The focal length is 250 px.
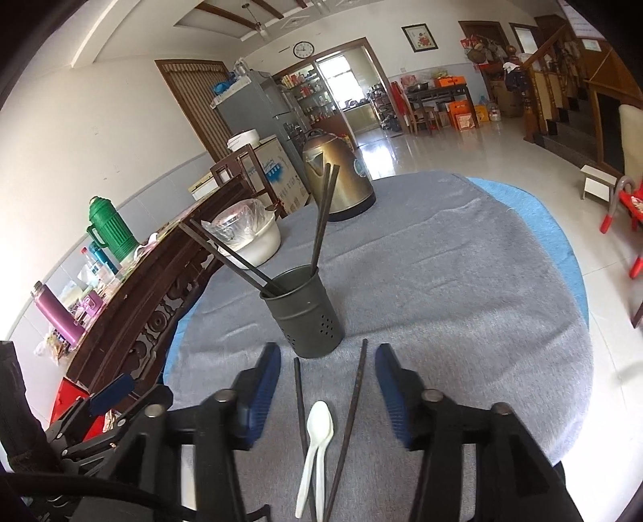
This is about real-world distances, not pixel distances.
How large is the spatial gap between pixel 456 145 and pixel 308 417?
3.246m

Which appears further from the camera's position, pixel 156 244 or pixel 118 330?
pixel 156 244

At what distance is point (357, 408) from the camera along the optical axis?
25.1 cm

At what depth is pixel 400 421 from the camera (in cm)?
7.3

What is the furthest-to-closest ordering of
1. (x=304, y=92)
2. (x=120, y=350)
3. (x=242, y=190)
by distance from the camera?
1. (x=304, y=92)
2. (x=242, y=190)
3. (x=120, y=350)

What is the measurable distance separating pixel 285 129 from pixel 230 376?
2.931 m

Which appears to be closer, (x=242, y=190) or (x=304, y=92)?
(x=242, y=190)

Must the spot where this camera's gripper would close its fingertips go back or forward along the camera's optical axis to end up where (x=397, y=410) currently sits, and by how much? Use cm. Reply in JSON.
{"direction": "back", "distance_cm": 5.2}

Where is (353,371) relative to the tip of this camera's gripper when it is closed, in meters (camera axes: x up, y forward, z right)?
(-0.073, 0.160, 0.034)

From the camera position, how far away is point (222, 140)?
93.71 inches

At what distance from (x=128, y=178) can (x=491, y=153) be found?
333.6cm

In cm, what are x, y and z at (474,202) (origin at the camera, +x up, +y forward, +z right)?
(16.5, 41.9, 30.4)

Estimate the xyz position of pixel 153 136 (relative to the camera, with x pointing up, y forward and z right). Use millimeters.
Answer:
(1279, 1484, -1500)

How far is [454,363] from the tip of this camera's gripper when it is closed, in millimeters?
185

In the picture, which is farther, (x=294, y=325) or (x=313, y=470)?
(x=294, y=325)

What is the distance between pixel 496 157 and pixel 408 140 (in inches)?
70.48

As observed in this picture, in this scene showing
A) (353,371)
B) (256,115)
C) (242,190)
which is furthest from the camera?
(256,115)

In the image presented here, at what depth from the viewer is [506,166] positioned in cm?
160.0

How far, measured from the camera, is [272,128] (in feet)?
8.025

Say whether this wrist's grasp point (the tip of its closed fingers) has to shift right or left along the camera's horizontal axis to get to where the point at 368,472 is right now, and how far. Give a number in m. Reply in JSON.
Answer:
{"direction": "right", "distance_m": 0.042}

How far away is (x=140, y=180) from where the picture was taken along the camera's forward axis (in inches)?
54.44

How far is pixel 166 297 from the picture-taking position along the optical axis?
585mm

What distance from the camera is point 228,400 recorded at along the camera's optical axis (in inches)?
2.88

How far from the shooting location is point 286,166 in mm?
2394

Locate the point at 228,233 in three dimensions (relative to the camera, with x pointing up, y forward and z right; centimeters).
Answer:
(11.8, 55.6, -23.4)

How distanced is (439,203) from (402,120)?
4229mm

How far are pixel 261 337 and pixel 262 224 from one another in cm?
29.3
